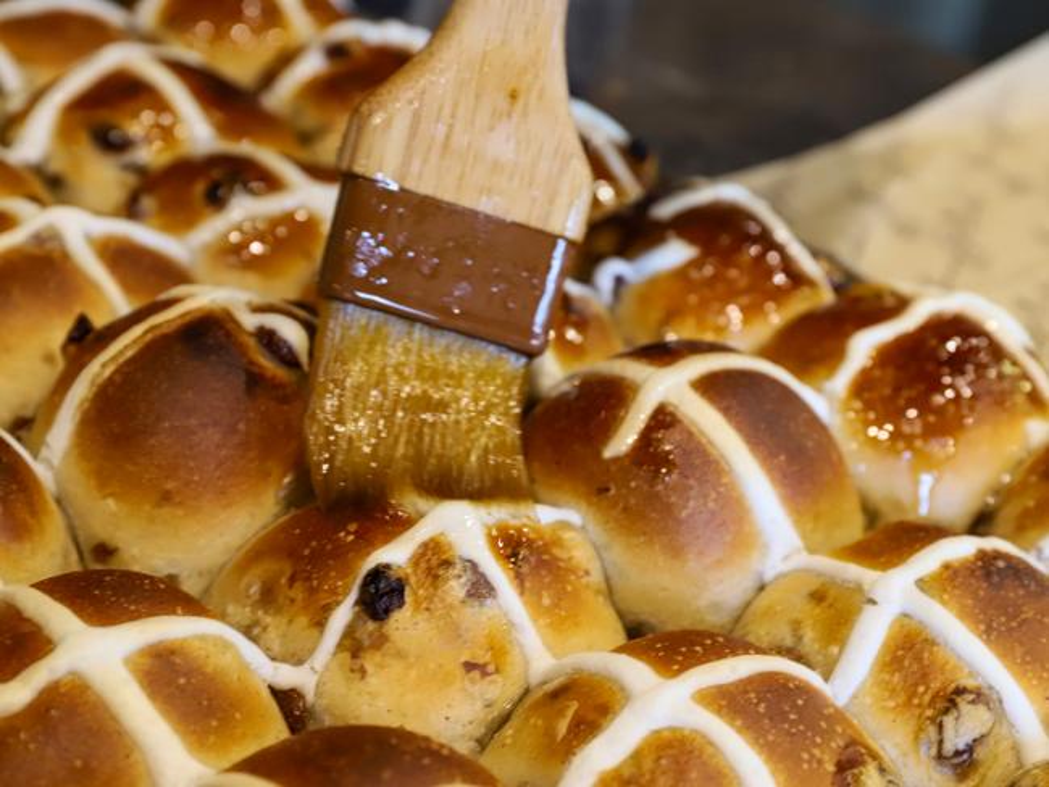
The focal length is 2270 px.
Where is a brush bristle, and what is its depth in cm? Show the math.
Location: (412, 412)
Opposite edges: (313, 379), (520, 447)
Size in pixels = √((520 − 313)² + (447 − 379)²) = 218 px
Real size ≈ 3.8 cm
Distance = focal length × real size / size in pixels = 2270 × 3.8 / 218 = 39.6 cm
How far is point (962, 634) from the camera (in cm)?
39.5
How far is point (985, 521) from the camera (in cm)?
45.2
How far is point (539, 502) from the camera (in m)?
0.426
